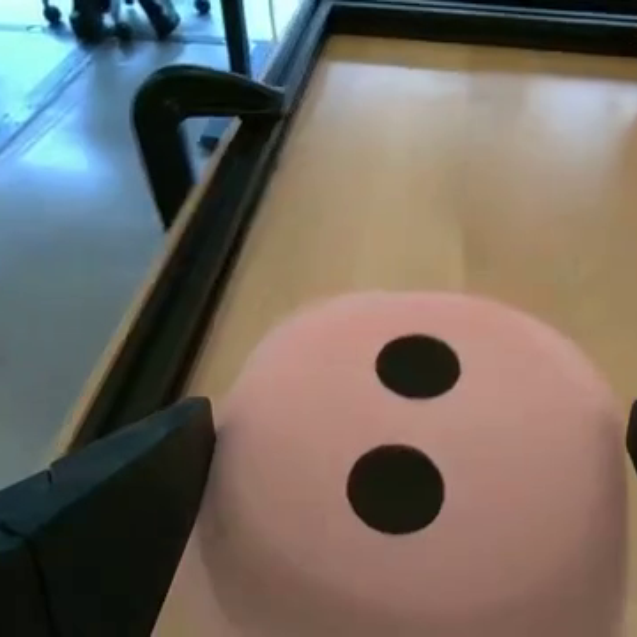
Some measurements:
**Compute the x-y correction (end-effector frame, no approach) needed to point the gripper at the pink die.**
Left by 0.01 metres, down by 0.02 metres

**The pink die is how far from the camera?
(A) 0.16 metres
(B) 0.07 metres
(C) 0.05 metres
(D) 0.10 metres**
(D) 0.10 metres

